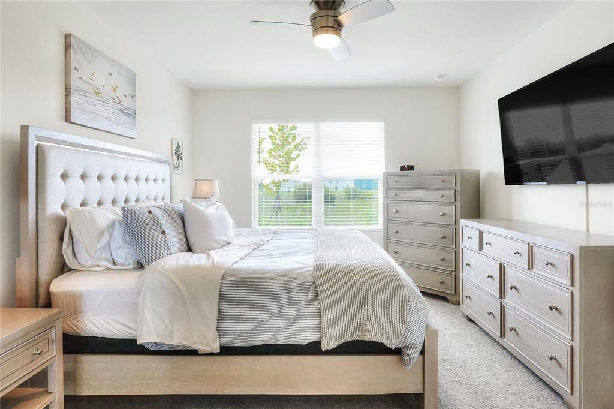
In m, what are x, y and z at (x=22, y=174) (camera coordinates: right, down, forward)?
(-1.46, -0.15, 1.76)

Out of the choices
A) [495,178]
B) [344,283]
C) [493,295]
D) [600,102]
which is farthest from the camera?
[495,178]

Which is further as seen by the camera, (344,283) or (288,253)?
(288,253)

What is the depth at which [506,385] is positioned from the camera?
2070 mm

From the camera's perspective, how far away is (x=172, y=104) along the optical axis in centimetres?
387

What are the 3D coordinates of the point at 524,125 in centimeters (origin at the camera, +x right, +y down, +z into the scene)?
(174, -63, 275)

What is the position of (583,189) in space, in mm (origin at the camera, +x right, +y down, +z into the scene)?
(1921, -102, 2381)

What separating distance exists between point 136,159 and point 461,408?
2859 millimetres

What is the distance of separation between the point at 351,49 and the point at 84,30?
212 cm

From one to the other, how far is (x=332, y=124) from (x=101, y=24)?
2704 mm

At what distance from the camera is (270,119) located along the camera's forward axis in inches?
176

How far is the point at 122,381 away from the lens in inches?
68.8

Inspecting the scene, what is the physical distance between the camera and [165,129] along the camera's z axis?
12.2 ft

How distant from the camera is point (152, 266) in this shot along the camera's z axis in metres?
1.80

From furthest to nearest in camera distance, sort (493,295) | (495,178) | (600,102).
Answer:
1. (495,178)
2. (493,295)
3. (600,102)

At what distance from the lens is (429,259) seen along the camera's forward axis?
3.75 meters

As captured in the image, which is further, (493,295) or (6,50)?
(493,295)

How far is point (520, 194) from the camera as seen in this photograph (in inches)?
123

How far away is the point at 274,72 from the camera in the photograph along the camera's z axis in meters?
3.76

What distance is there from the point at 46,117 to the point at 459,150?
14.0 ft

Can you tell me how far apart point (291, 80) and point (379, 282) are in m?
3.03

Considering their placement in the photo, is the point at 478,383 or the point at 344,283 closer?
the point at 344,283

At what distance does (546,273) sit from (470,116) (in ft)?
8.58
